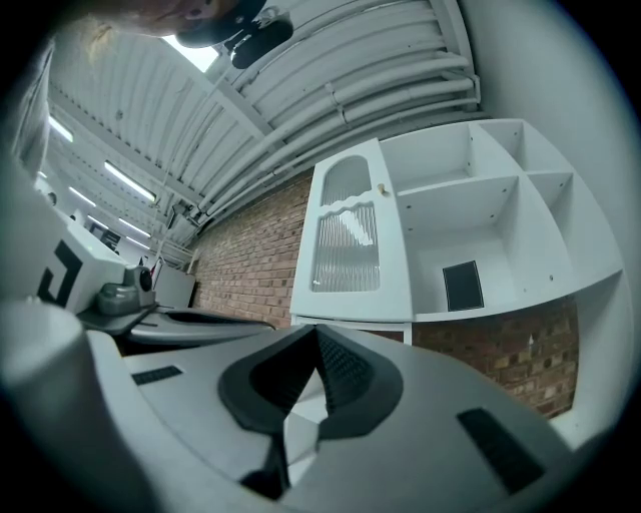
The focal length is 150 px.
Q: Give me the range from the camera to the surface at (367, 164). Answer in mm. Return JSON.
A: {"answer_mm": 479}
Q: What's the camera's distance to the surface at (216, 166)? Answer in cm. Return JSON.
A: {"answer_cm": 167.9}
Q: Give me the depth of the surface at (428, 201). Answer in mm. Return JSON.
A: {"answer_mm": 368}
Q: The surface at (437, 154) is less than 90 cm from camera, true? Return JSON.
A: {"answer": true}
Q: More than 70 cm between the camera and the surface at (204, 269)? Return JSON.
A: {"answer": true}
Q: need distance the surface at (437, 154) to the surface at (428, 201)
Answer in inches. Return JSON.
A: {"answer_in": 13.6}
